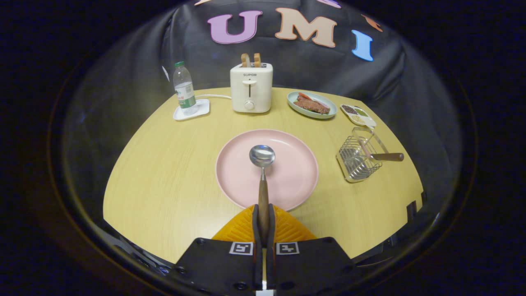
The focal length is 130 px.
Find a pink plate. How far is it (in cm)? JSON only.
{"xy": [291, 174], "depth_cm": 27.0}
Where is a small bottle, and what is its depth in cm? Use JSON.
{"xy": [183, 85], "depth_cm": 31.0}
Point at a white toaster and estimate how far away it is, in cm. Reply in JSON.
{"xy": [251, 78], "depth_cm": 31.1}
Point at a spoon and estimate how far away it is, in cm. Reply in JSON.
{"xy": [261, 154], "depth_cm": 22.4}
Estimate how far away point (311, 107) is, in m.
0.42
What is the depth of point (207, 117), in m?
0.40
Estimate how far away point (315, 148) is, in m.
0.34
